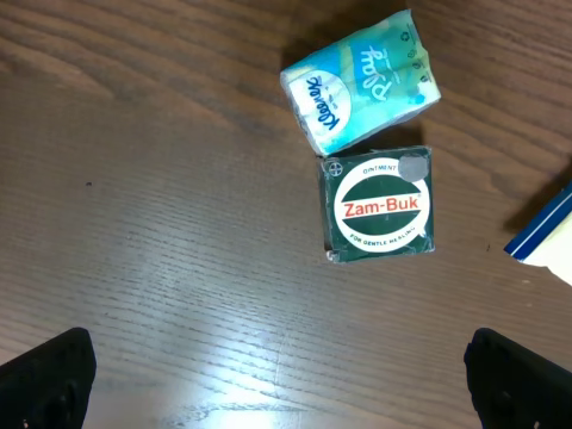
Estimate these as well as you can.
Verify: TCP axis passes within 40 mm of the green tin @ x=380, y=205.
no
The tissue pack @ x=362, y=81 is on the left or the right of the end effector?
right
How much farther forward along the gripper's pointing direction is the green tin @ x=380, y=205 than the fingertips, in mm?
133
How far in front of the tool tip does the tissue pack @ x=362, y=81 sit along the tool axis, ignoring sideways offset, in mm?
141
